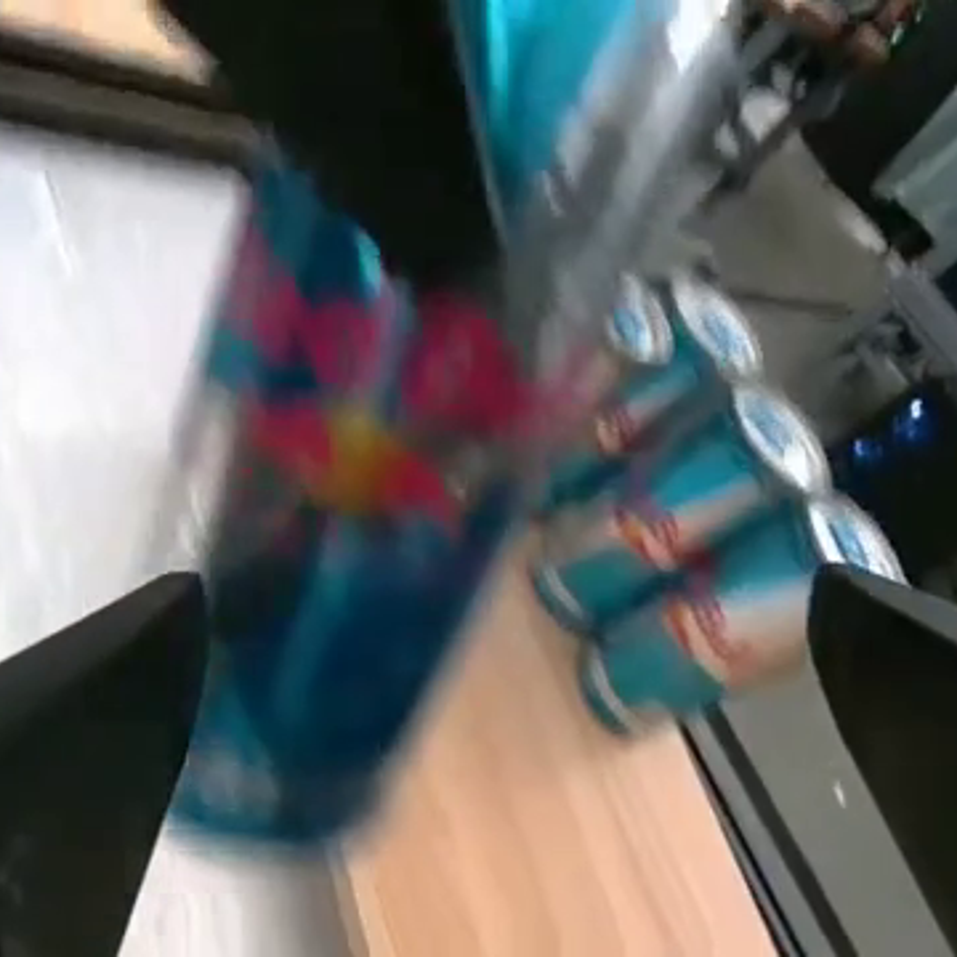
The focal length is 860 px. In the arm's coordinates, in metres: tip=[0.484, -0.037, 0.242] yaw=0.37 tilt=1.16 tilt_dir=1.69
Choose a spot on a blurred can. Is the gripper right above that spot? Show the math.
Blurred can: pixel (344, 532)
Spot straight below the gripper: (447, 673)
Error right in the image: about -0.021 m
Error up in the image: about 0.009 m
Image right, in the arm's axes = (cos(yaw), sin(yaw)) = (cos(0.37), sin(0.37)) = (0.932, 0.362)
Image up, in the arm's axes = (-sin(yaw), cos(yaw)) = (-0.362, 0.932)
Move = error right * image right + error up * image up = -0.021 * (0.932, 0.362) + 0.009 * (-0.362, 0.932) = (-0.023, 0.001) m
New position = tip + move = (0.484, -0.037) + (-0.023, 0.001) = (0.461, -0.036) m
Distance to move = sqrt((-0.023)^2 + 0.001^2) = 0.023 m
Lined up (within 0.02 m)? 0.023 >= 0.02, so no
